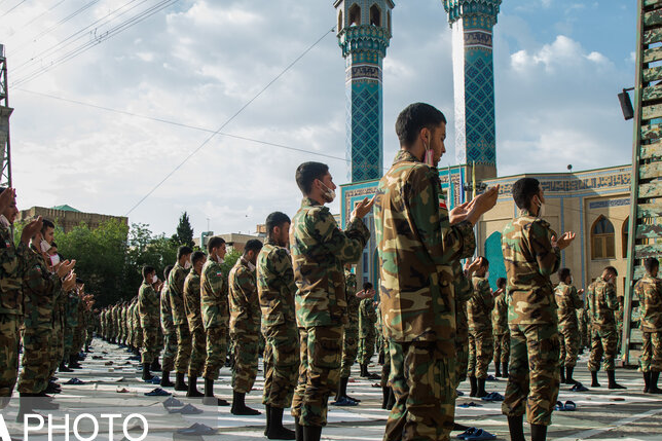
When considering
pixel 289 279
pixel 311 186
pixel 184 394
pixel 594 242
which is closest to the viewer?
pixel 311 186

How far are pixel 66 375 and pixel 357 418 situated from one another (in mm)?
8417

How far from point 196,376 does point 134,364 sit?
859 cm

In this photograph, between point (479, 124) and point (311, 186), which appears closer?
point (311, 186)

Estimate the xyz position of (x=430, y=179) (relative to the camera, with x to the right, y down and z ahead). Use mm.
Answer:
(499, -205, 3039)

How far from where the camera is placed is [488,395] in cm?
864

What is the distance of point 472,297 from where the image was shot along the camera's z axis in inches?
377

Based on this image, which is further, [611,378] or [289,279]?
[611,378]

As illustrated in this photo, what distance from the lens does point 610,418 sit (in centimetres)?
637

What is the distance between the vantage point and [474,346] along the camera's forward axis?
9.17 meters

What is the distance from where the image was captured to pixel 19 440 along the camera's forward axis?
5.45m

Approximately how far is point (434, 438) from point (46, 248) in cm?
544

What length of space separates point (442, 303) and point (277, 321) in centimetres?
277

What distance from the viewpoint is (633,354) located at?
11.6 m

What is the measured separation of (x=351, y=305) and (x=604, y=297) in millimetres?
4514

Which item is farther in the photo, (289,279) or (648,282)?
(648,282)

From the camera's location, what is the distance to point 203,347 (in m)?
9.02

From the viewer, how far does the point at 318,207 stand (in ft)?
15.6

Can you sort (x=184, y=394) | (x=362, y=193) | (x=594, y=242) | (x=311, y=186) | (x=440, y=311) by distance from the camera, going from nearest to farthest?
1. (x=440, y=311)
2. (x=311, y=186)
3. (x=184, y=394)
4. (x=594, y=242)
5. (x=362, y=193)

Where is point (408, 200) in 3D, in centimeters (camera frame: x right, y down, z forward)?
(40, -10, 308)

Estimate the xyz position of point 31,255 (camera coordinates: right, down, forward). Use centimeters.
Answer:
(-312, 37, 662)

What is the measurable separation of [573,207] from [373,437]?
27.7 m

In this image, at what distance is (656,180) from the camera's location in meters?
11.1
